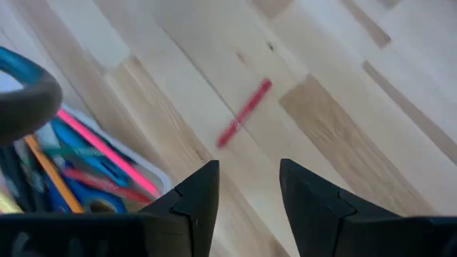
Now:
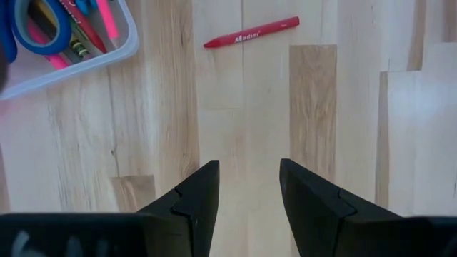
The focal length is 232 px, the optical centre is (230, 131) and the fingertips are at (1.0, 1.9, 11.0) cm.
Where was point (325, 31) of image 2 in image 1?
[295, 71]
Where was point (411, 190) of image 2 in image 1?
out of view
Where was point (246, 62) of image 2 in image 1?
[256, 136]
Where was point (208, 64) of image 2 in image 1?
[230, 158]
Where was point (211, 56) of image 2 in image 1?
[227, 151]
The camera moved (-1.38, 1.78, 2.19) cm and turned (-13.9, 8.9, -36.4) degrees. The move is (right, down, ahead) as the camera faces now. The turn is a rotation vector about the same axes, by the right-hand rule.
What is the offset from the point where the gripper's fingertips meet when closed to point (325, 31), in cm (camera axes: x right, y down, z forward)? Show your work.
In image 1: (295, 71)
Lens distortion: small
Without the rotation = (295, 71) rotated by (13.9, -8.9, 36.4) degrees = (304, 57)
Shift in y = 57 - 31 = 26 px
Pixels from centre = 57 - 131 = -74 px
Depth = (focal length · move down - pixels from centre · move ahead) / shift = (232 · 1.78 - (-74) · 2.19) / 26 = (412.96 - (-162.06)) / 26 = 575.02 / 26 = 22.1 cm
Right of the camera ≈ 9.2 cm
Down from the camera ≈ -9.6 cm
Offset = (right, down, depth) - fingertips = (9.2, -9.6, 22.1) - (1.0, 1.9, 11.0) = (8.2, -11.5, 11.1) cm
Between the fingers? no
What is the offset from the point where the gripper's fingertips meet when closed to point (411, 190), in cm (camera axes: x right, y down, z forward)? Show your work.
In image 1: out of view, so can't triangulate
Depth ≈ 24.1 cm
Right of the camera ≈ 19.1 cm
Down from the camera ≈ 6.2 cm
Offset = (right, down, depth) - fingertips = (19.1, 6.2, 24.1) - (1.0, 1.9, 11.0) = (18.1, 4.3, 13.1) cm
Between the fingers? no
